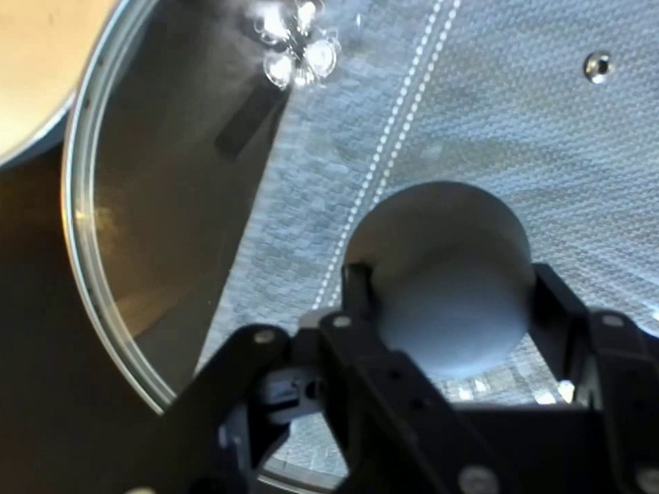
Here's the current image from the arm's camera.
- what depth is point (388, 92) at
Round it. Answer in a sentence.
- The range from the camera to point (388, 92) is 28 cm.
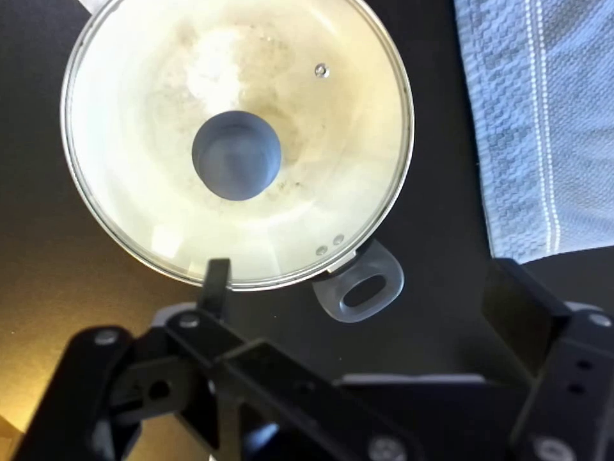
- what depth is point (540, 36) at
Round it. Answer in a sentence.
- The range from the camera to point (540, 36) is 41 cm.
